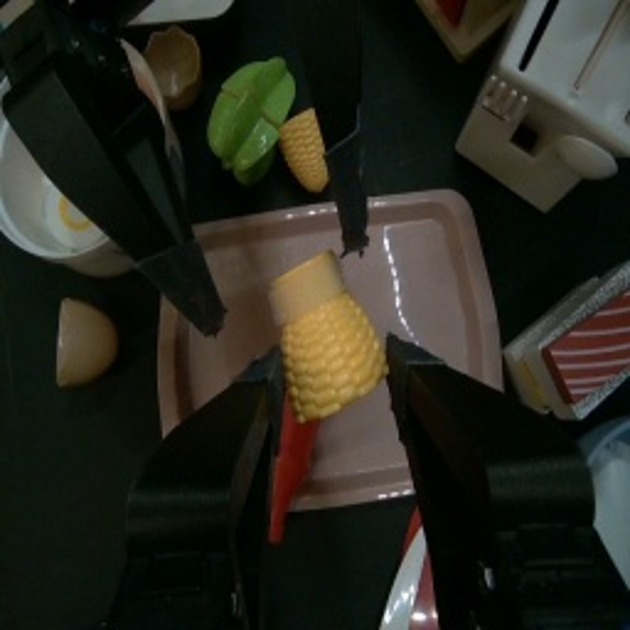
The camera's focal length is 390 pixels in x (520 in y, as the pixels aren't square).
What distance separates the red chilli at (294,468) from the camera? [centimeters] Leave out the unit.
23.3
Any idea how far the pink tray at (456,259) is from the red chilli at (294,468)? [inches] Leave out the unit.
6.2
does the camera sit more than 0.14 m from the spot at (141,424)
Yes
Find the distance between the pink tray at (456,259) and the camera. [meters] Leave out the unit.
0.279
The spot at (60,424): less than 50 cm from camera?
Yes
